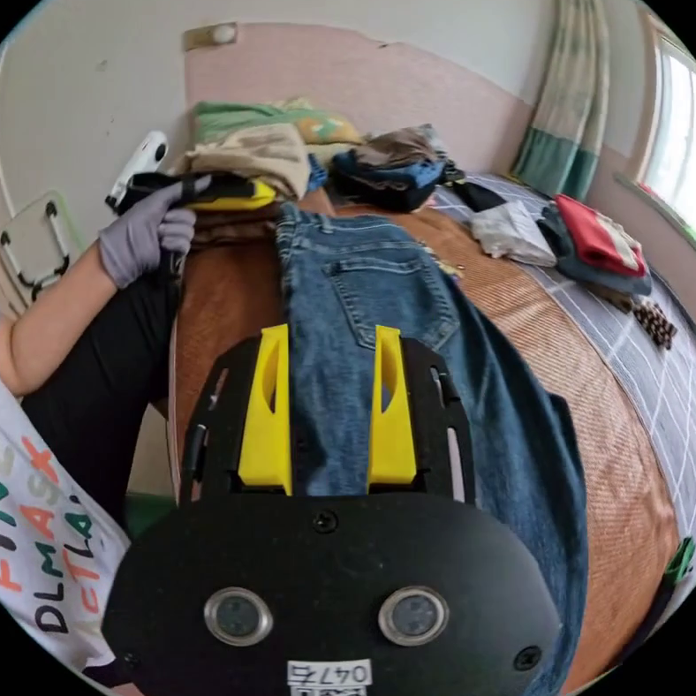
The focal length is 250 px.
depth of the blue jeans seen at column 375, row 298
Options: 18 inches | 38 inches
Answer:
18 inches
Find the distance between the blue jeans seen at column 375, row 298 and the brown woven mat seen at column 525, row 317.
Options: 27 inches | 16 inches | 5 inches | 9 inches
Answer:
16 inches
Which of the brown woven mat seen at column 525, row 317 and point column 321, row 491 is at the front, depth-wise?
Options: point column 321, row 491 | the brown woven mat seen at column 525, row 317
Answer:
point column 321, row 491
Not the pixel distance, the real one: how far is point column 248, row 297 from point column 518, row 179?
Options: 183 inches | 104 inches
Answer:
104 inches
